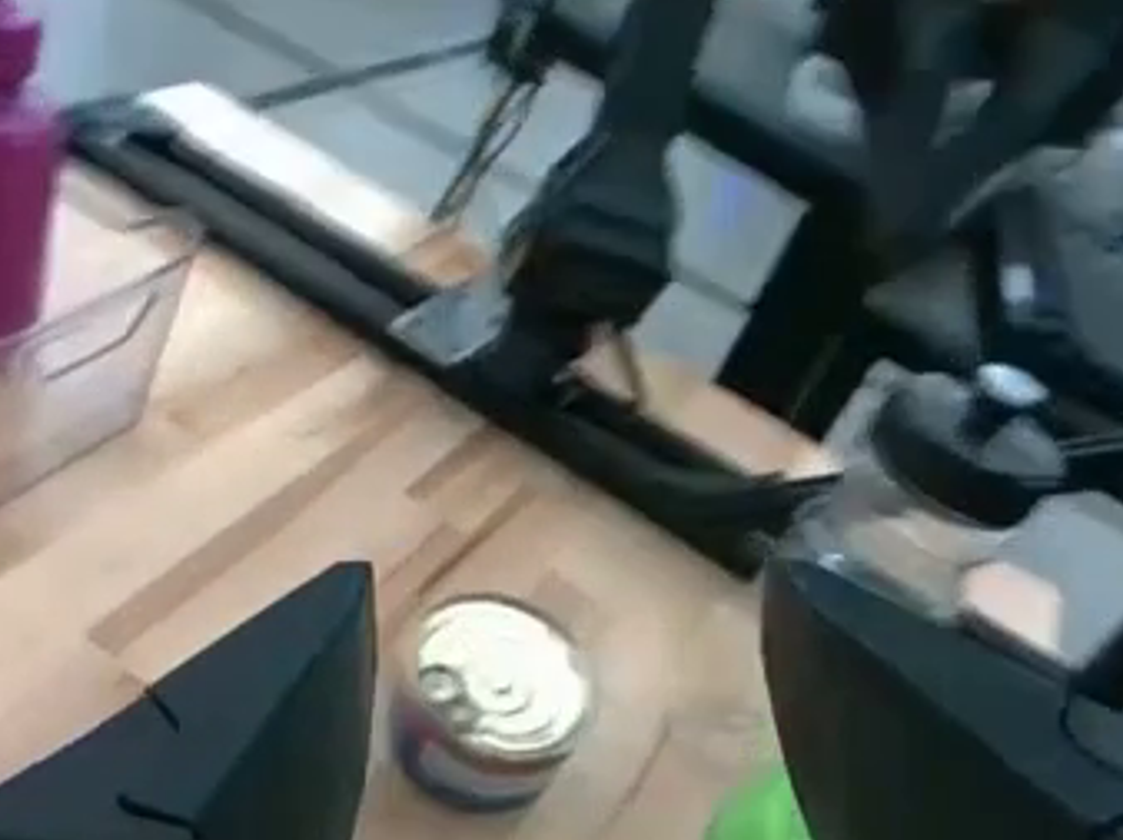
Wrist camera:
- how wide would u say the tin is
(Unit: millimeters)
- 79 mm
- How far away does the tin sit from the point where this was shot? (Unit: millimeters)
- 444 mm
